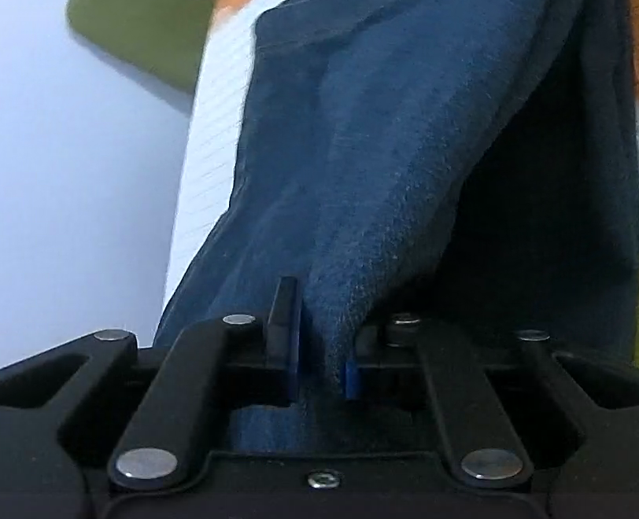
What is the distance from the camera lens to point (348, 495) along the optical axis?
5.4 centimetres

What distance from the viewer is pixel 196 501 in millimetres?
52

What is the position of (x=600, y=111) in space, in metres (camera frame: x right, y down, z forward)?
(0.093, -0.046, 0.174)

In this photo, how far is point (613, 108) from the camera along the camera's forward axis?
0.174m

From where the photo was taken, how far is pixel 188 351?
86mm

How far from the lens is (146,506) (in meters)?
0.051

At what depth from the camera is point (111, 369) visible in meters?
0.078

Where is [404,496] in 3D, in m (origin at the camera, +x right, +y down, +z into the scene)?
(0.008, 0.023, 0.053)

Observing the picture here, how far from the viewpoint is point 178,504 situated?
0.051 m

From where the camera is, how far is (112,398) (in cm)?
7.6

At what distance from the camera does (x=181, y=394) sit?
72mm

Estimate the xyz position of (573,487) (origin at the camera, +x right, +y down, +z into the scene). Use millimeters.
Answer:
(24, 23, 51)
